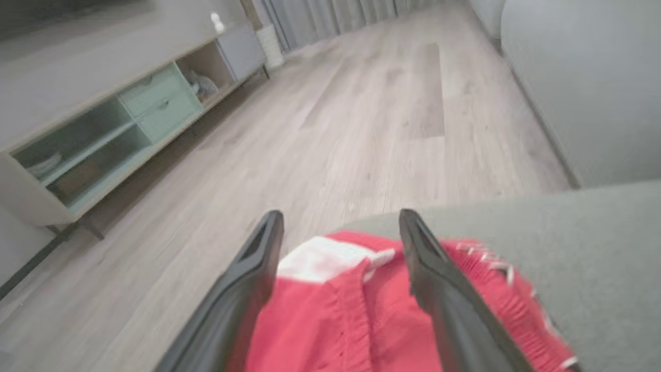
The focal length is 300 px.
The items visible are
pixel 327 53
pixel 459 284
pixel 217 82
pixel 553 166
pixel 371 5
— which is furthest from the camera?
pixel 371 5

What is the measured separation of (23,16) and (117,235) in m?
1.13

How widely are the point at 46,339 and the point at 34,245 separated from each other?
0.70 meters

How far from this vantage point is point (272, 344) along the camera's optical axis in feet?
0.60

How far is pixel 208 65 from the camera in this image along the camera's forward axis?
2264mm

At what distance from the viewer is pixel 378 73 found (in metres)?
1.83

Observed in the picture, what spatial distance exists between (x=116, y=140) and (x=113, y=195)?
13.30 inches

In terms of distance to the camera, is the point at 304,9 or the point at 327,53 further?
the point at 304,9

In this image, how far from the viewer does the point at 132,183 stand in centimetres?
184.2

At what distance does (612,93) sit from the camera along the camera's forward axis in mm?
445

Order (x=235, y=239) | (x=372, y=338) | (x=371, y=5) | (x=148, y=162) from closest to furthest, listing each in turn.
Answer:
(x=372, y=338), (x=235, y=239), (x=148, y=162), (x=371, y=5)

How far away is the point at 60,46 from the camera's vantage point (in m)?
1.56

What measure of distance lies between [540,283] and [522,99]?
1.11 metres

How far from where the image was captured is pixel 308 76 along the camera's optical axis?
2.35m

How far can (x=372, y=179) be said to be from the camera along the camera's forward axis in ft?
3.33

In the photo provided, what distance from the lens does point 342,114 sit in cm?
153.5

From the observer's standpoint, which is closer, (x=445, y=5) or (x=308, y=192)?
(x=308, y=192)

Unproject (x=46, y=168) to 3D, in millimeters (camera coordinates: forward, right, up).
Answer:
(1297, -1254, 80)

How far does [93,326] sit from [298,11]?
3.36 m

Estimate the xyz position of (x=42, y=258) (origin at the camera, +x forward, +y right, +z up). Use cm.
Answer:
(141.5, -140.5, -35.3)

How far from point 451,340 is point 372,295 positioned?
111 millimetres

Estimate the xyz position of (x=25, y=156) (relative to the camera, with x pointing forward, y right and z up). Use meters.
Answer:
(1.339, -1.400, 0.139)

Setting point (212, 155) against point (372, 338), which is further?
point (212, 155)
